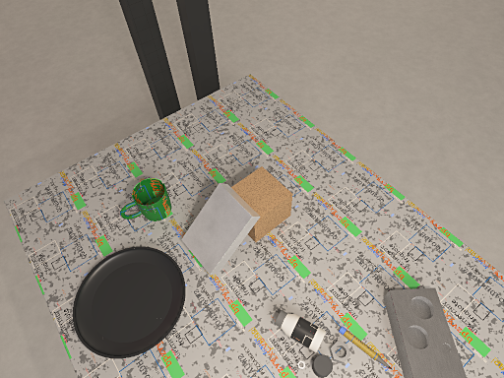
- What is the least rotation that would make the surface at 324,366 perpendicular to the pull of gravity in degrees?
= 0
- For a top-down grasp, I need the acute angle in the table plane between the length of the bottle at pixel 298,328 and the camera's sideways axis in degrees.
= 31
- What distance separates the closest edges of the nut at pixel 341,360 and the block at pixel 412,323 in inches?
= 4
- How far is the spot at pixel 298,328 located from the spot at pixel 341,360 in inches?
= 4
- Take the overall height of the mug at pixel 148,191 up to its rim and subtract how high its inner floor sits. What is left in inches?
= 3
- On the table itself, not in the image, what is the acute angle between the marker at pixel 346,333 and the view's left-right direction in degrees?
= 41
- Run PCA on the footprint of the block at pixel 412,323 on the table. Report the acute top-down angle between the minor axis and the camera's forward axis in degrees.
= 88
